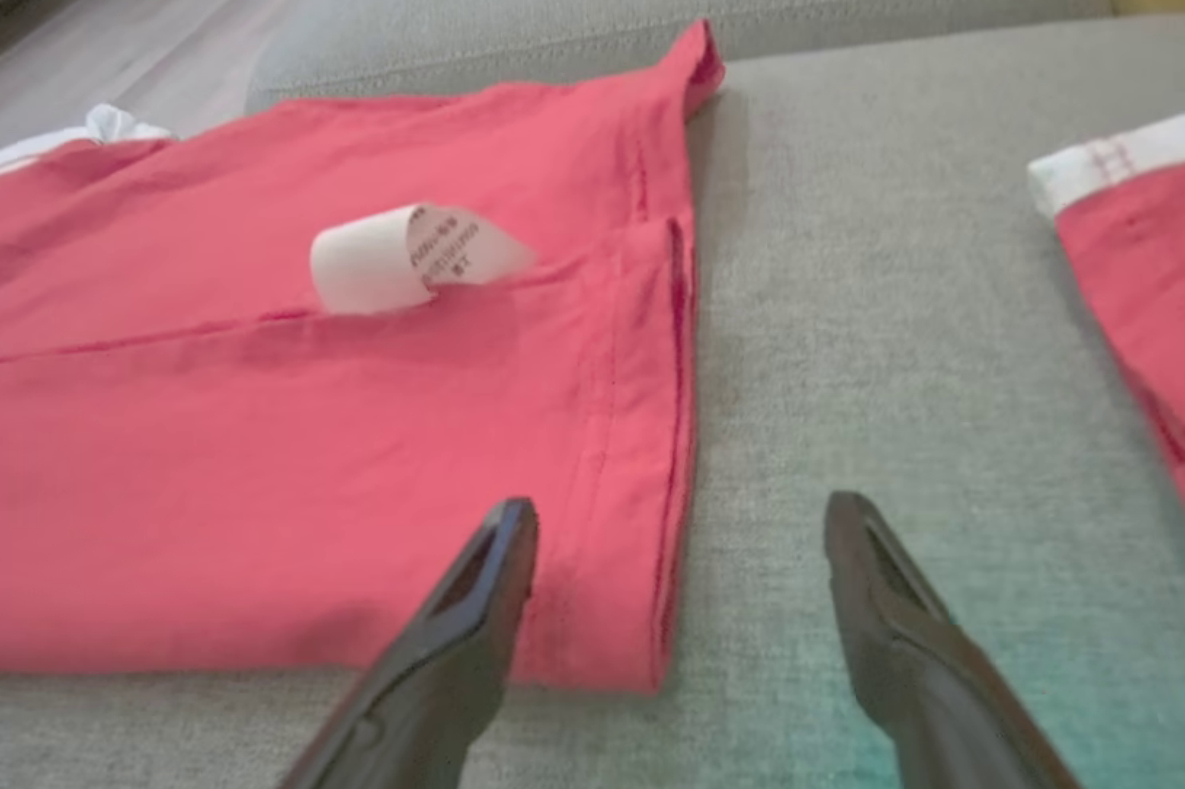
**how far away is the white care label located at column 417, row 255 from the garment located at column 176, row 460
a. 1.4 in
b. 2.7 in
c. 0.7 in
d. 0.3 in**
b.

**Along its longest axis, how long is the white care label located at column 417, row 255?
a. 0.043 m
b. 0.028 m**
a.

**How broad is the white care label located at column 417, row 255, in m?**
0.020 m

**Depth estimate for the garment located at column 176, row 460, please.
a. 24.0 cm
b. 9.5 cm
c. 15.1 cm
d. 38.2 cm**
c.

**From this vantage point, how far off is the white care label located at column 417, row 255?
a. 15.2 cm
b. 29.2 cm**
a.

